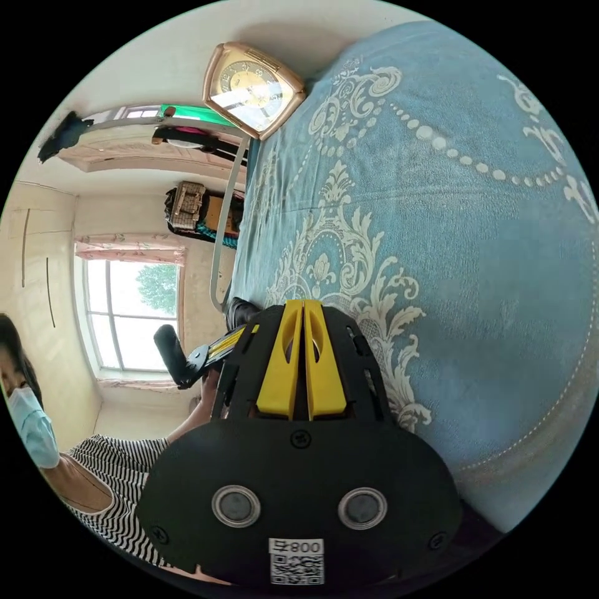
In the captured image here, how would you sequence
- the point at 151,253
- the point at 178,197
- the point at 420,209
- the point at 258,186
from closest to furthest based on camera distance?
the point at 420,209, the point at 258,186, the point at 178,197, the point at 151,253

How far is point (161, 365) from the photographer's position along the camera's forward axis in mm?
3195

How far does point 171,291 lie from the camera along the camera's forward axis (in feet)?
9.40

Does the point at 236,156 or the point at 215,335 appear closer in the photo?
the point at 236,156

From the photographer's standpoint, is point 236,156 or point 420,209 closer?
point 420,209

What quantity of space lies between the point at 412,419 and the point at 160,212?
3.61 metres

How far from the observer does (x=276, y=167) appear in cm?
46.9

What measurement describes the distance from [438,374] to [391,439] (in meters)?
0.12

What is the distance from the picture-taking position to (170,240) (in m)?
2.39

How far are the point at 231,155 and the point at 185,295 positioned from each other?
9.452 ft

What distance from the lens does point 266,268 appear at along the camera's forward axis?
471 mm

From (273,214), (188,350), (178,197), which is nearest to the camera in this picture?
(273,214)

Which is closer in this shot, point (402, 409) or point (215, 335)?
point (402, 409)

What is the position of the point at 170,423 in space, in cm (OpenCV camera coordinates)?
(-342.8, 311.5, 311.6)

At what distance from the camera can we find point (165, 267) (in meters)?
2.65

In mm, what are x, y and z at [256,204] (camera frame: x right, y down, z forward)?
(-178, -387, 604)

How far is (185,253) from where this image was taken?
2.60 metres

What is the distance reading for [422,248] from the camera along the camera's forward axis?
0.14 metres

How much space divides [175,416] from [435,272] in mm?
5608

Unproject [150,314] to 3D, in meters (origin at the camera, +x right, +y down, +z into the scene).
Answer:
(-3.128, 0.222, 2.780)

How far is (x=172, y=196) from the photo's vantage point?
63.94 inches

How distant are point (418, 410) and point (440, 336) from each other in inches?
2.98

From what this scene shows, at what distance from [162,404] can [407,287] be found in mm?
5293
